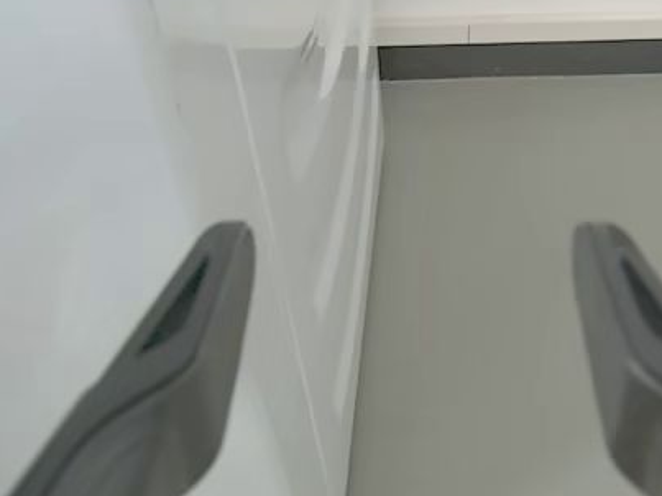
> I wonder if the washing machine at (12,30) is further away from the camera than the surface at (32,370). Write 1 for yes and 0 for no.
0
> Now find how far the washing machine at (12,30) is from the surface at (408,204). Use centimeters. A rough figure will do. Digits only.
57
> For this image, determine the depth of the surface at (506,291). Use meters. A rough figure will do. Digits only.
0.66
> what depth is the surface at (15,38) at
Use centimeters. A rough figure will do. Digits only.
22
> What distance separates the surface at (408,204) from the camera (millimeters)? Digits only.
759
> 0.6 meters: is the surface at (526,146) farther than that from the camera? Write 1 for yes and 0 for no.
1
